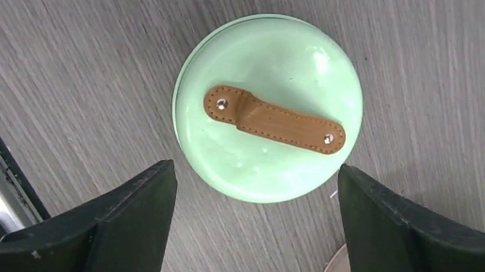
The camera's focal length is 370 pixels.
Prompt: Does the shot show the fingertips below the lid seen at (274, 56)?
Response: yes

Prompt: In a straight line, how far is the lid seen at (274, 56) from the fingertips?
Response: ~0.066 metres

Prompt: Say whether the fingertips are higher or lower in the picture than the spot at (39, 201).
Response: higher

